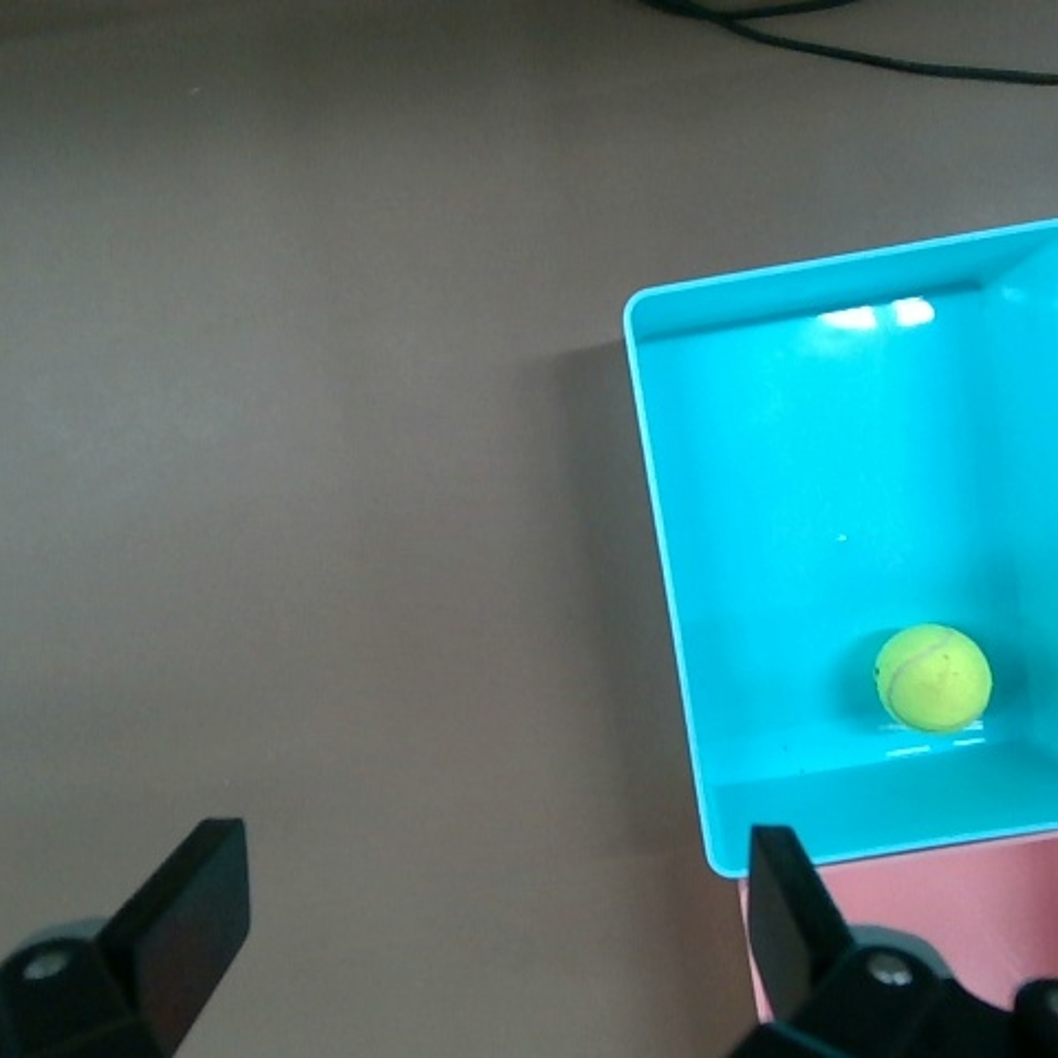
- Splitting the image down the middle and listing items per half, on which half's list, left or right, does the blue bin at pixel (878, 424) appear?
= right
- Left or right: which direction should I push the yellow-green tennis ball to close its gap with the photo's centre line?
= left
- Comparing the blue bin at pixel (878, 424) with the yellow-green tennis ball, is it an error to call the blue bin at pixel (878, 424) the larger one?
= no
- Someone mistakenly called the smaller of these two the bigger one. Which did they call bigger, the yellow-green tennis ball or the blue bin at pixel (878, 424)?
= the yellow-green tennis ball
